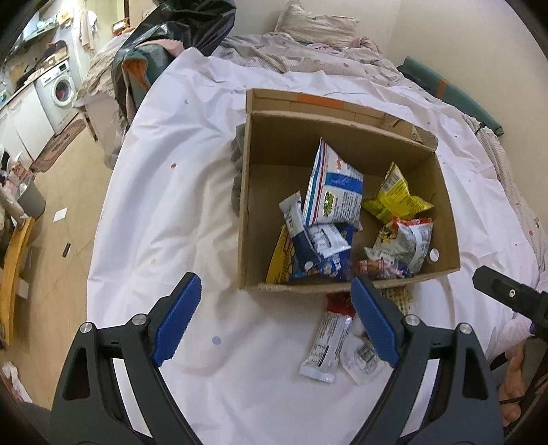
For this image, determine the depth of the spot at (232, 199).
0.313 meters
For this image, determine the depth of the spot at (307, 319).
0.230 meters
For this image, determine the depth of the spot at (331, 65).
0.690 meters
